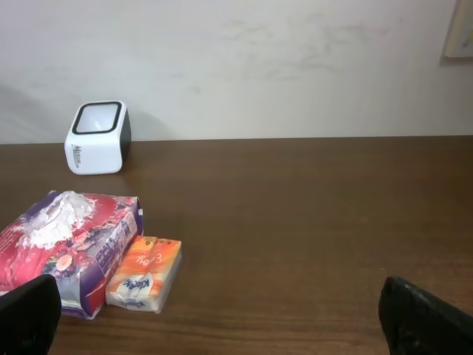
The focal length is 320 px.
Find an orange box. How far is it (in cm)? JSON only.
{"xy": [138, 286], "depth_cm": 28.7}
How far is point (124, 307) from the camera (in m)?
0.289
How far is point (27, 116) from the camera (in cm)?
64.4
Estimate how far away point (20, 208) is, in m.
0.451
